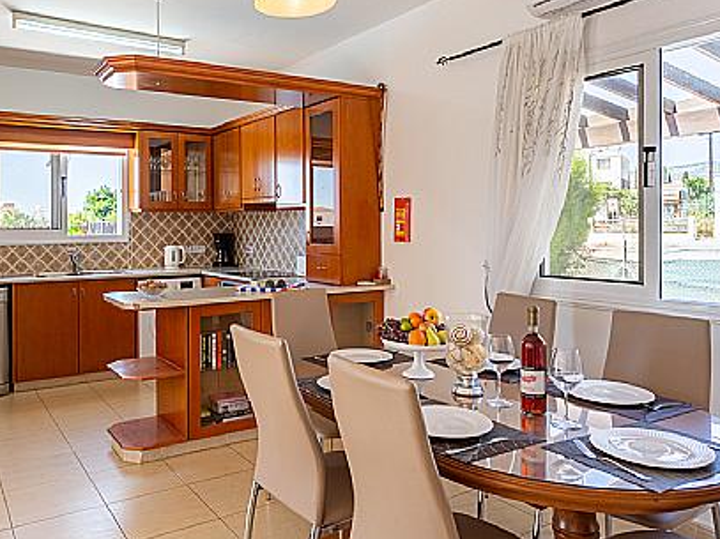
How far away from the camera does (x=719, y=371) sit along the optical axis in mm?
2858

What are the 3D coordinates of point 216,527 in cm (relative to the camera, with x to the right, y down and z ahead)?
(-66, 117, 281)

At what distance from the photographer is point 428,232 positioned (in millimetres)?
4224

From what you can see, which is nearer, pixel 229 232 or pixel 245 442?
pixel 245 442

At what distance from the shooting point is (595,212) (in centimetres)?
341

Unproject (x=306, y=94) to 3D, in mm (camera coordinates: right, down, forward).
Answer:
(-388, -1256, 4354)

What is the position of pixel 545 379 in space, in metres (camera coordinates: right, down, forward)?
(0.64, 0.38, 2.28)

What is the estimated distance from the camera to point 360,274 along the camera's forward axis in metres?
4.55

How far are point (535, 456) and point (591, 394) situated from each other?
0.65 m

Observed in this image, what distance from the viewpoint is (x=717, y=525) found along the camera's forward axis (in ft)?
7.37

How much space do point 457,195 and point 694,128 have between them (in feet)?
4.46

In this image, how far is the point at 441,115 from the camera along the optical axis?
4.08 metres

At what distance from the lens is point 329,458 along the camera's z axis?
2474 mm

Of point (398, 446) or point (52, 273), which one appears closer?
point (398, 446)

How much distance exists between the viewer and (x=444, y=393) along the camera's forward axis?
7.53 ft

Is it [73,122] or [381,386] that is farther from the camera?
[73,122]

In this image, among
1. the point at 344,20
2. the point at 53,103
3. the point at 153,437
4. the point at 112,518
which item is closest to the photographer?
the point at 112,518

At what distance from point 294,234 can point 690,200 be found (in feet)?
10.6

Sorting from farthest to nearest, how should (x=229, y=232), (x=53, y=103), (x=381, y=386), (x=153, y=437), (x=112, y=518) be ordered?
(x=229, y=232), (x=53, y=103), (x=153, y=437), (x=112, y=518), (x=381, y=386)

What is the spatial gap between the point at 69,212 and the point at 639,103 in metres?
4.71

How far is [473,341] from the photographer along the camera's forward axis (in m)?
2.17

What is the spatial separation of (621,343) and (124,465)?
8.68 ft

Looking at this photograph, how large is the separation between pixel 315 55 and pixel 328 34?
2.02 ft
